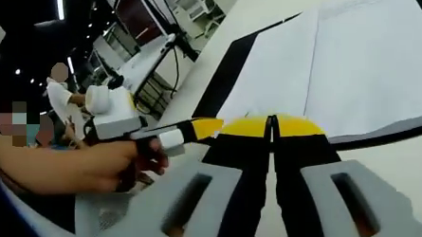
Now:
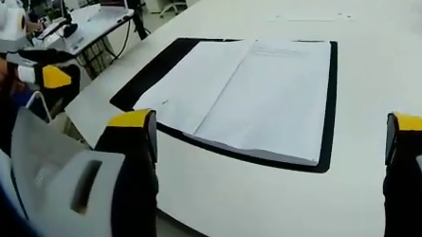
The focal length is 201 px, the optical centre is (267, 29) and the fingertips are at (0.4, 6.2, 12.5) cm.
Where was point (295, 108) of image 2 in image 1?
[406, 53]
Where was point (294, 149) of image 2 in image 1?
out of view
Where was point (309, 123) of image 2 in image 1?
out of view
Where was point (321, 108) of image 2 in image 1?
out of view
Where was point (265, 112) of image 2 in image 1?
[375, 74]
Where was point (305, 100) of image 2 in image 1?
[412, 39]
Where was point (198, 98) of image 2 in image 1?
[286, 93]
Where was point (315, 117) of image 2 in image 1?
out of view
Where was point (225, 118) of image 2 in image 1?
[330, 104]
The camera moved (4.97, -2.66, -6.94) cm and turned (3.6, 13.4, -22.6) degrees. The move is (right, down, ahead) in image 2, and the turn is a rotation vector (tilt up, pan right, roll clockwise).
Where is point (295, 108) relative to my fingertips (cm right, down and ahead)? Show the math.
Match in image 1: (406, 53)
Lens distortion: too large to triangulate
Depth by eye ≈ 29.4 cm
Right of the camera ≈ 4.3 cm
Down from the camera ≈ 12.2 cm
Offset = (right, down, depth) - fingertips = (4.3, 12.2, 29.4) - (0.4, 6.2, 12.5) = (3.9, 6.0, 16.9) cm
If I closed now, would that point be between the fingertips? no
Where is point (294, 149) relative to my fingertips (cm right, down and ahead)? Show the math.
Match in image 1: out of view, so can't triangulate
Depth by eye ≈ 22.5 cm
Right of the camera ≈ 3.5 cm
Down from the camera ≈ 15.4 cm
Offset = (right, down, depth) - fingertips = (3.5, 15.4, 22.5) - (0.4, 6.2, 12.5) = (3.1, 9.2, 10.0) cm
If I closed now, would that point be between the fingertips? no
